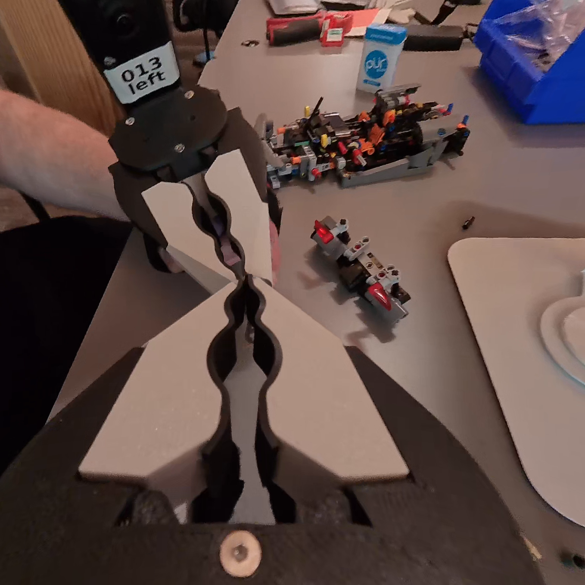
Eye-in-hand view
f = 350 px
Operator: How far is the small grey-and-red sub-assembly at x=361, y=272 located from the long lego chassis at x=363, y=142 (millimetres)?
Robot: 196 mm
Operator: How much deeper does the long lego chassis at x=363, y=142 sit in the image than the small grey-and-red sub-assembly at x=361, y=272 (millimetres)?
Robot: 125 mm
Operator: Between point x=271, y=0 and the small white-and-blue container at x=384, y=57, what's the distance (millimetres)?
Robot: 493 mm
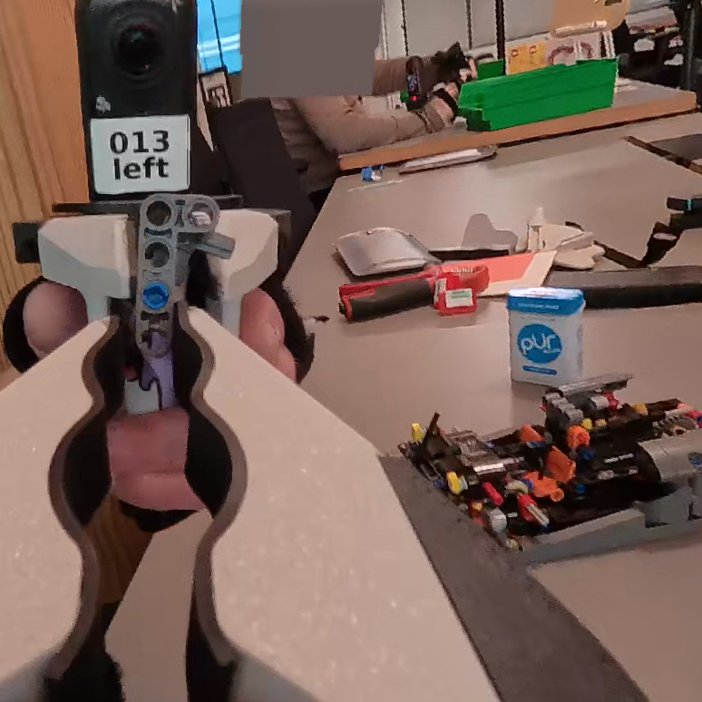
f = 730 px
Operator: How far is the worktop at x=693, y=629 located from the small grey lego sub-assembly at x=164, y=260 (millimetres)?
Robot: 333 mm
Operator: How much deeper does the worktop at x=693, y=629 sit in the image than the small grey lego sub-assembly at x=164, y=260 (millimetres)?
Robot: 238 mm
Operator: Between the counter at x=599, y=599 and point x=667, y=689, what's the distance (millimetres)?
Robot: 58 mm
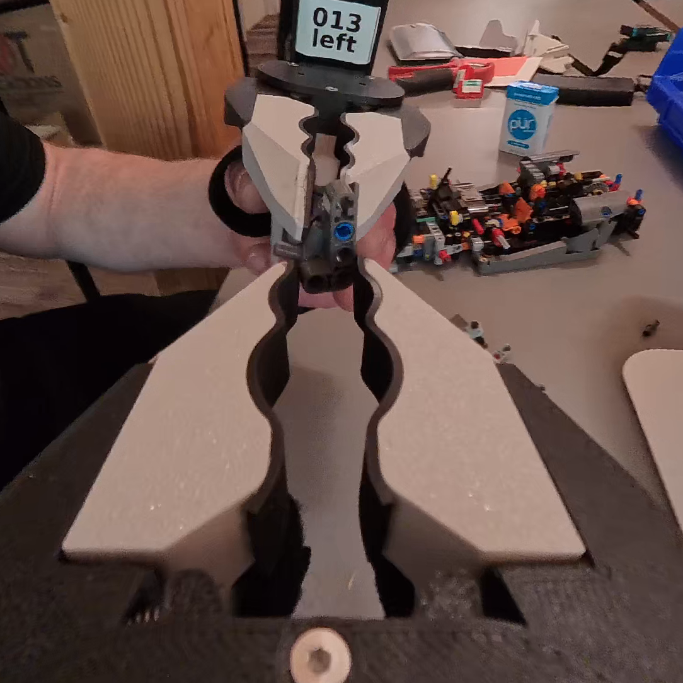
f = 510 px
Operator: How far is point x=637, y=532 located from the small box at x=525, y=119 (millimetres)?
Robot: 562 mm
Operator: How much deeper does the small box at x=525, y=119 sit in the image than point x=114, y=547 (millimetres)?
Robot: 474 mm
Operator: Between the partly built lego car chassis at x=520, y=223 and the small grey lego sub-assembly at x=329, y=230, what's the distance (millimetres)?
Robot: 342 mm
